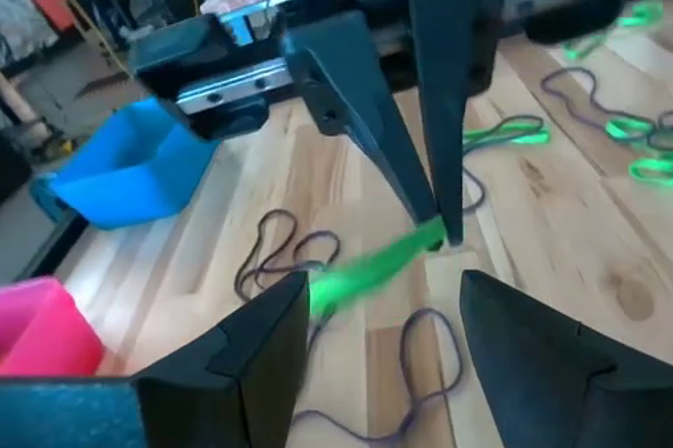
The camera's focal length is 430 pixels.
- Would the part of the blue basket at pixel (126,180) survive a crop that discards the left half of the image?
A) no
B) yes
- A
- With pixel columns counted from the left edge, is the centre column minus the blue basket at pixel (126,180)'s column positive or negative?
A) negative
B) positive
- B
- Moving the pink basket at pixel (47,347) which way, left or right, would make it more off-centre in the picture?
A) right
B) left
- B
